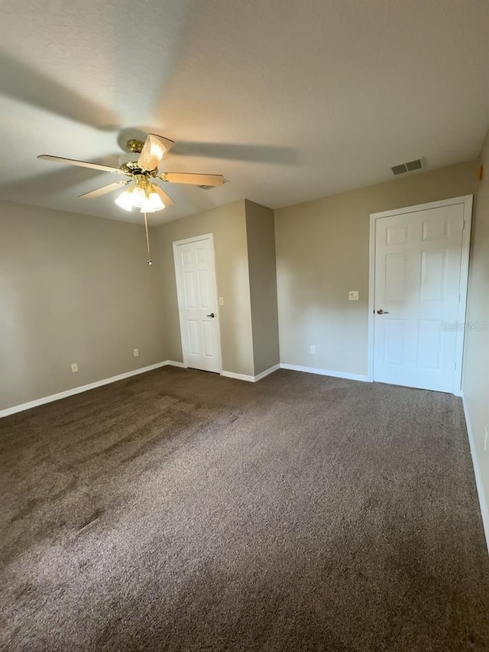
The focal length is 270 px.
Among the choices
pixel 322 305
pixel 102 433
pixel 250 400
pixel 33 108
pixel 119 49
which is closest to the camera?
pixel 119 49

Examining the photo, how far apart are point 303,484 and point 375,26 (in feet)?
8.33

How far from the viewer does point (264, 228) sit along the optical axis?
155 inches

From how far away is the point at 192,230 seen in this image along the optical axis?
4211 millimetres

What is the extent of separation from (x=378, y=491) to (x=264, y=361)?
240cm

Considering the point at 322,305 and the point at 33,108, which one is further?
the point at 322,305

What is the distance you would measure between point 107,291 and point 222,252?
6.05ft

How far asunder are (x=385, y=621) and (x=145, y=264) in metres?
4.74

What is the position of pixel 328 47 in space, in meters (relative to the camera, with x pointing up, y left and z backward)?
(1.38, -0.42, -1.36)

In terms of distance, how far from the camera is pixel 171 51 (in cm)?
134

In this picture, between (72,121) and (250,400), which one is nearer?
(72,121)

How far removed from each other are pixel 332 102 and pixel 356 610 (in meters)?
2.70

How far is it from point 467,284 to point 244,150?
257 centimetres

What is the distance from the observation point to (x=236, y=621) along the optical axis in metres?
1.13

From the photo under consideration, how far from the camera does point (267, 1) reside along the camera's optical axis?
1124 millimetres

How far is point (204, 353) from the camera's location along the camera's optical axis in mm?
4477

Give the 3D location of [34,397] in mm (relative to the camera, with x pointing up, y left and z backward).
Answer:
(-899, 2634, -3439)

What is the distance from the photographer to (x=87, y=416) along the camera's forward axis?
3086 mm

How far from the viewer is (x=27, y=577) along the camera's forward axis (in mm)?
1360

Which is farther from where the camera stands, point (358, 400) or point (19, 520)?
point (358, 400)

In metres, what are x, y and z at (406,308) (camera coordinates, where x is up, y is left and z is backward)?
(0.21, -1.90, -3.21)

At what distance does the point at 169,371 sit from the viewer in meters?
4.60

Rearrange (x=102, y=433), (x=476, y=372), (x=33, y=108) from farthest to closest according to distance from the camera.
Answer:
(x=102, y=433) → (x=476, y=372) → (x=33, y=108)
